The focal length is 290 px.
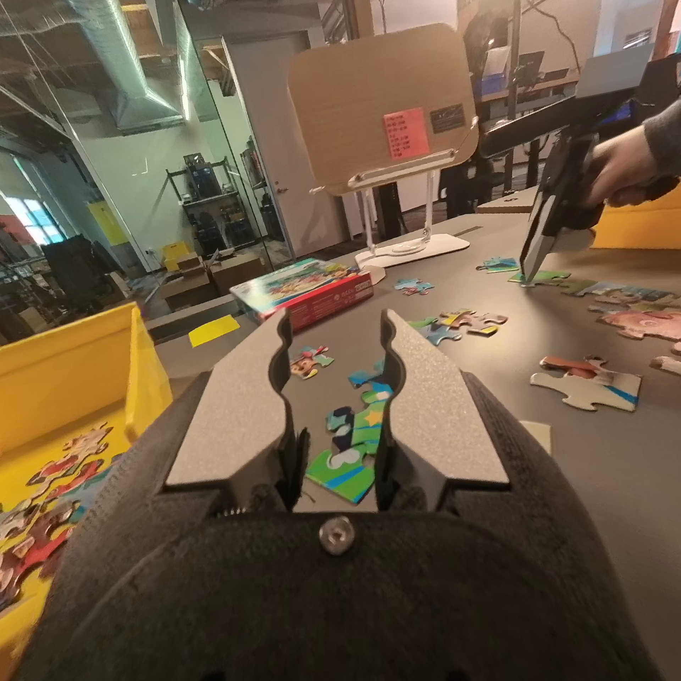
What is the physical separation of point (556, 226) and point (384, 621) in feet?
1.31

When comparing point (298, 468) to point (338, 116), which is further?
point (338, 116)

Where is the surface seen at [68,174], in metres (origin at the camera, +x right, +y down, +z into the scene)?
(-4.179, -2.549, 4.391)

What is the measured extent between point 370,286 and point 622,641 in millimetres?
433

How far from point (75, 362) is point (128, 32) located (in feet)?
16.00

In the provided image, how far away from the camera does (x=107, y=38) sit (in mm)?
3083

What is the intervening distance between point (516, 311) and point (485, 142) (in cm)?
19.2

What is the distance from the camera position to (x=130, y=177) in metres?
4.38

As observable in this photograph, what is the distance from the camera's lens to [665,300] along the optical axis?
0.28 m

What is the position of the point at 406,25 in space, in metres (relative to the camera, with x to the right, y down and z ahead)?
(0.972, -4.633, 4.200)

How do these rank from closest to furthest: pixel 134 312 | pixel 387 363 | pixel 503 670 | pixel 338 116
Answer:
pixel 503 670, pixel 387 363, pixel 134 312, pixel 338 116

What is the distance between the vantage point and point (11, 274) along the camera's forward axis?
322.8 cm

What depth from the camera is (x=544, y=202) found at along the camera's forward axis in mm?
347

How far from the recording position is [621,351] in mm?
237

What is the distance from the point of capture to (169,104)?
4.25 m

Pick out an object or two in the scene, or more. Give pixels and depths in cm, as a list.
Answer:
- white stand (414, 249): 61.0 cm
- grey table (603, 458): 16.7 cm
- yellow bin (73, 368): 31.6 cm
- red puzzle box (313, 294): 41.2 cm

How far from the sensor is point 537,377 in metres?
0.23

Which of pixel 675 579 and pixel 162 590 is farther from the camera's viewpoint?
pixel 675 579
